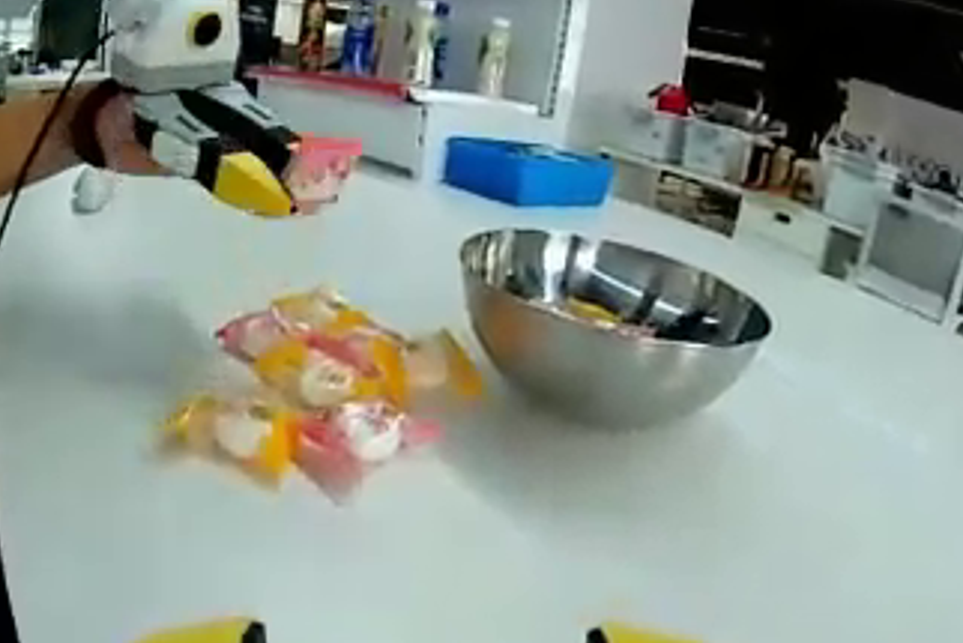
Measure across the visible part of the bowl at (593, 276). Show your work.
True span ~ 16.0 cm
Edges: (464, 287), (736, 378)
Span in the image = sqrt((736 - 464)**2 + (378 - 287)**2) = 287 px
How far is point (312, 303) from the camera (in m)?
0.45
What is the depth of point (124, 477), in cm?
27.2
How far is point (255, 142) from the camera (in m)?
0.38
